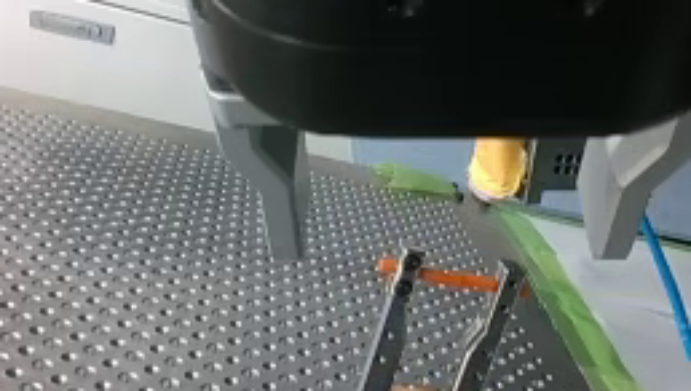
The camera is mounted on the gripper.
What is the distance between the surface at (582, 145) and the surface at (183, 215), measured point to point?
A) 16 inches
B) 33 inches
A) 16 inches
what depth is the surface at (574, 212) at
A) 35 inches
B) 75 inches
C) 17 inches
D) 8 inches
A) 35 inches
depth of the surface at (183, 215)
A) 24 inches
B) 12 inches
A) 24 inches
